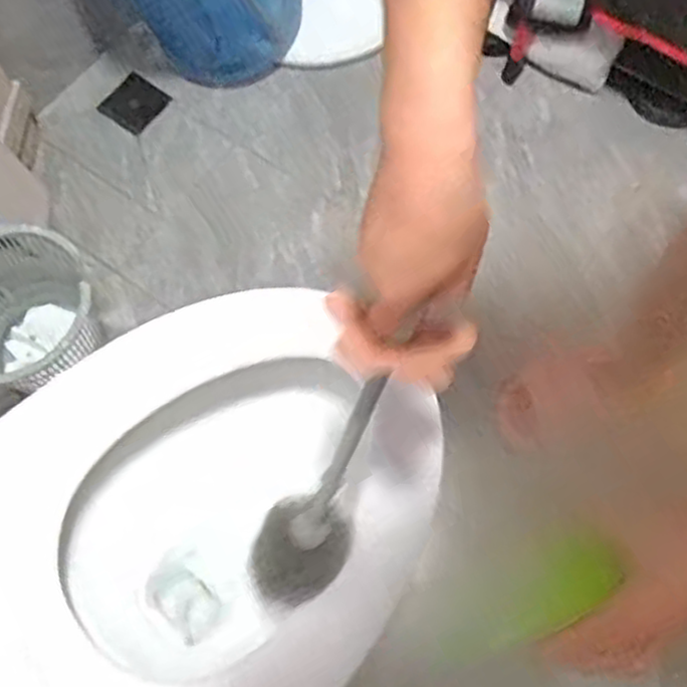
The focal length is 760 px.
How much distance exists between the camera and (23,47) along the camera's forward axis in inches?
49.65

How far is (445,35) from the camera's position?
13.49 inches

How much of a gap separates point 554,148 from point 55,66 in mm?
873

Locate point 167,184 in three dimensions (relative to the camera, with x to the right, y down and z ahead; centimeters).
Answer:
(-30.2, -27.4, 130.9)

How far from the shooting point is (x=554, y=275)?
115.7 cm

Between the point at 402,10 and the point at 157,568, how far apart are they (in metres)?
0.658

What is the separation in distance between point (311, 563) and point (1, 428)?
0.987 feet

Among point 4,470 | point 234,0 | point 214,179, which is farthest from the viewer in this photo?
point 214,179

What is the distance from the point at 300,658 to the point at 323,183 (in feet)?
2.810

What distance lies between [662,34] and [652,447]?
598 mm

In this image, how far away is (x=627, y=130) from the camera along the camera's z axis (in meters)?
1.236

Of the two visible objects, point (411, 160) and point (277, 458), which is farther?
point (277, 458)

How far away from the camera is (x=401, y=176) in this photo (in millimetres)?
373

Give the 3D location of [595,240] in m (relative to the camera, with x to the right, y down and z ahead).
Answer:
(0.400, -0.164, 1.189)

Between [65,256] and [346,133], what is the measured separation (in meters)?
0.520

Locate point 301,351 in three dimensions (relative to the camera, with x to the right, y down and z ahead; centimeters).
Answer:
(-4.1, 0.7, 74.9)

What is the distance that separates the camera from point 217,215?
1292mm

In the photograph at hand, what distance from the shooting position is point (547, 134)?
4.019 feet

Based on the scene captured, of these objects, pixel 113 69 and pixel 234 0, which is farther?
pixel 113 69

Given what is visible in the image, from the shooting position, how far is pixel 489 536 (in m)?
1.046

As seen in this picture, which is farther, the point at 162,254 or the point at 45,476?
the point at 162,254

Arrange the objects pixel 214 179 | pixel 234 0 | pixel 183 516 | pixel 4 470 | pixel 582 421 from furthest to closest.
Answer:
pixel 214 179 → pixel 234 0 → pixel 582 421 → pixel 183 516 → pixel 4 470

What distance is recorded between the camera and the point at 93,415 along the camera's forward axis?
27.80 inches
